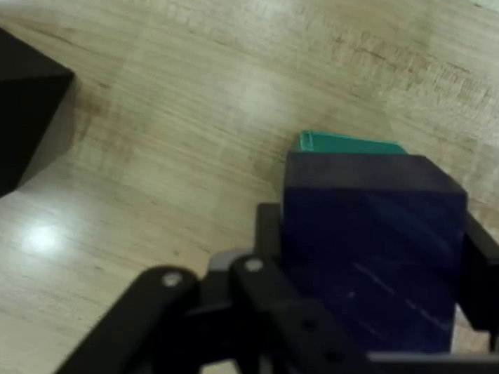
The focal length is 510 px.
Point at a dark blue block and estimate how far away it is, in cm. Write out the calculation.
Location: (373, 243)
Edge pixels: (281, 233), (461, 257)
Size in pixels = √((461 - 281)² + (257 - 233)²) = 182 px
Actual size ≈ 5.0 cm
Distance = focal length · actual size / size in pixels = 510 · 5.0 / 182 = 14.0 cm
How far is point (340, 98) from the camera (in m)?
0.23
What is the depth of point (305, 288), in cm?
14.7
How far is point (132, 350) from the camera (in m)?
0.09
